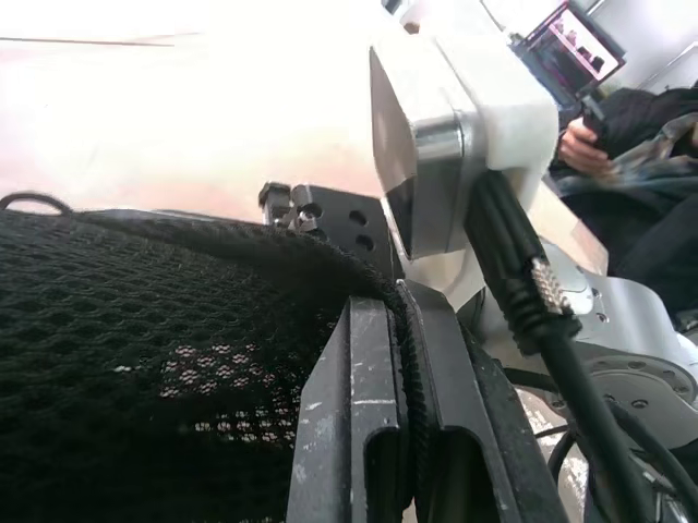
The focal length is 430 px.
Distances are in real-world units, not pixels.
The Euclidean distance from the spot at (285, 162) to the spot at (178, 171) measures 76mm.
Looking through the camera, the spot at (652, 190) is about 812mm away.
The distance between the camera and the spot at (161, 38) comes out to 269mm.
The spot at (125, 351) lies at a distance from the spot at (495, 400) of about 65mm.
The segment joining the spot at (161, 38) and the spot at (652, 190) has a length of 882mm.
